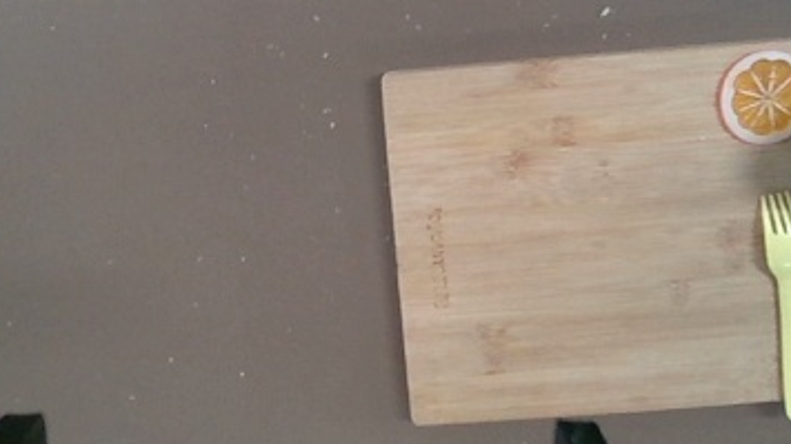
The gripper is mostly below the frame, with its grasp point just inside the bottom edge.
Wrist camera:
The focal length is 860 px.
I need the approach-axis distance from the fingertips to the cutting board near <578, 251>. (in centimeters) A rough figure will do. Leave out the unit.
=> 38
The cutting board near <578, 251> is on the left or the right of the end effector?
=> right
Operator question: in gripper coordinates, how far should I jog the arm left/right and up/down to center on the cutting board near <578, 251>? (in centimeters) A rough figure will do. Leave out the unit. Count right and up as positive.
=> (15, -6)
